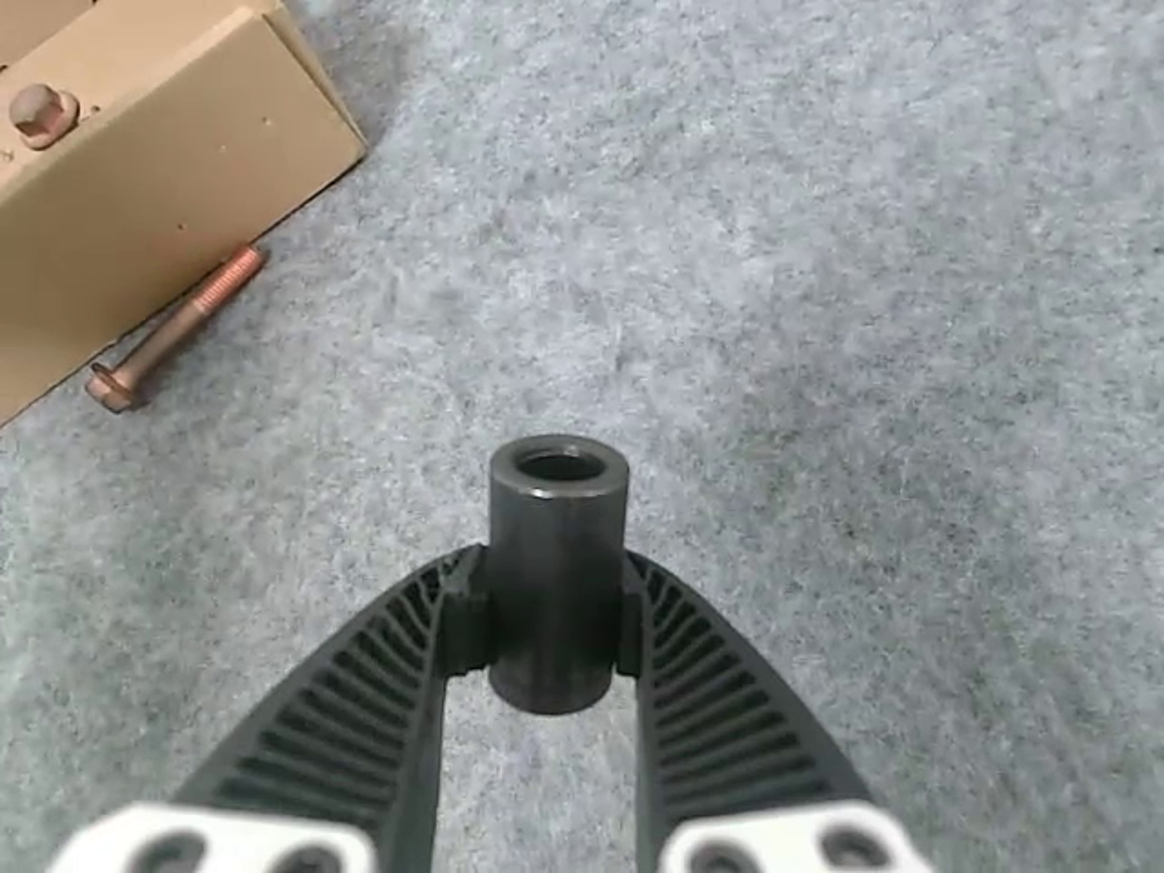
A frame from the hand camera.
Tell me how wide the upright dark sleeve is. (Unit: mm) Just the number. Answer: 20
Out of the upright dark sleeve and the bolt, which is closer in? Answer: upright dark sleeve
If I'm looking through this camera, how far away is the box in mm? Just the number. Answer: 244
What's the physical length of the upright dark sleeve in mm? Just the number. Answer: 43
